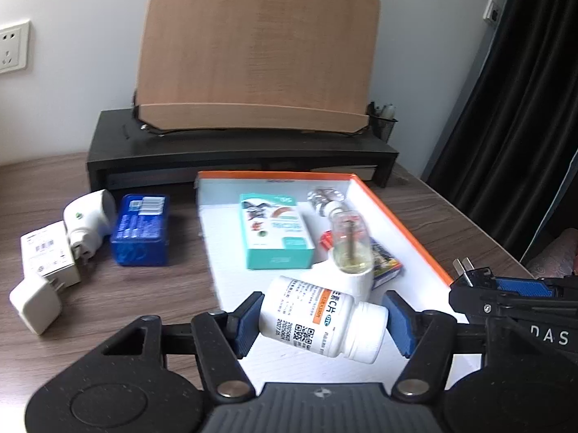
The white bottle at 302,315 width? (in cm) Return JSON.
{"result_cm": 2.9}
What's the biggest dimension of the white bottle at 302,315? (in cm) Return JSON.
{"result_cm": 5.5}
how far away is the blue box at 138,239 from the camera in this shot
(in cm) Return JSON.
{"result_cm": 25.8}
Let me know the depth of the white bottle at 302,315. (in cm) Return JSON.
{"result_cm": 12.6}
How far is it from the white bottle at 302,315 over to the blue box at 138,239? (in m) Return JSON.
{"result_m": 0.218}
